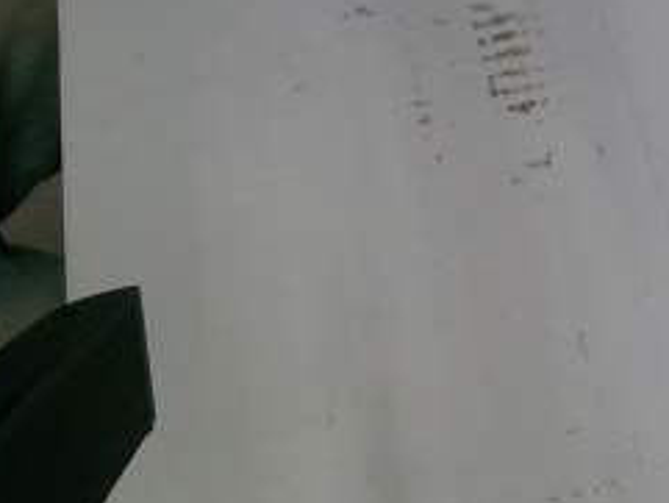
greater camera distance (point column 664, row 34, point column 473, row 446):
Point column 664, row 34.
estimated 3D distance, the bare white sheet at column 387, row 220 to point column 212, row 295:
3.6 in.
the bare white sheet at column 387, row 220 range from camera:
11.8 in.
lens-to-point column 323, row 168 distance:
12.2 in.
